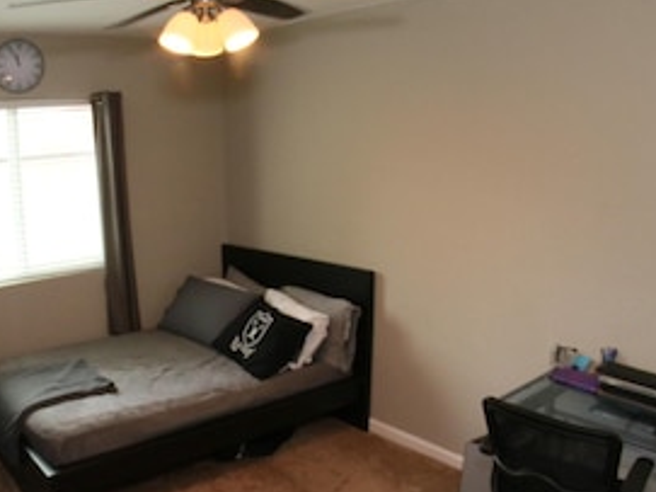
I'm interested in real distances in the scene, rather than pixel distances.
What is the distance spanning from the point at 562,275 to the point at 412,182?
98 cm

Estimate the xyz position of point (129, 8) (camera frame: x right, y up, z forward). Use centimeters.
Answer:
(-102, 118, 345)

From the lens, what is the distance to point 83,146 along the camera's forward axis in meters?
4.51

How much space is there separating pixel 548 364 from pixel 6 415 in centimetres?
280

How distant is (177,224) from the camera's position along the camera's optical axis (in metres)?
4.98

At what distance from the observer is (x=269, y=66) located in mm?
4660

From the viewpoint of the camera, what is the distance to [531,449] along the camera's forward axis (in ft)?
8.01

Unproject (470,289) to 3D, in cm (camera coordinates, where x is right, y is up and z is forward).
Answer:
(75, -26, 369)

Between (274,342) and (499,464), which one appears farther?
(274,342)

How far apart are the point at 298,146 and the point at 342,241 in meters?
0.72

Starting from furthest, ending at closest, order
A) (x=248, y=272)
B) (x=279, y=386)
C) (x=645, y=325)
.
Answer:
1. (x=248, y=272)
2. (x=279, y=386)
3. (x=645, y=325)

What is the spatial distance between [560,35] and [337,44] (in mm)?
1362

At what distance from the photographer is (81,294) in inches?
179

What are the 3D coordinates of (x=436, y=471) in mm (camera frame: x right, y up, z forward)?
(610, -1298, 3764)

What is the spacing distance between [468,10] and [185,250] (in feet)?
8.51

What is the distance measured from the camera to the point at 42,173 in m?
4.33

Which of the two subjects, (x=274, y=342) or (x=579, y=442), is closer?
(x=579, y=442)

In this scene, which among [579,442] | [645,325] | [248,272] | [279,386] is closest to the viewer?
[579,442]

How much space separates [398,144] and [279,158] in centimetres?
105

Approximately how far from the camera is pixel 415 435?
4.03 meters

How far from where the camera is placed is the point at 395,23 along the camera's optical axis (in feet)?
12.7

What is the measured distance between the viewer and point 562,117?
3.30 m
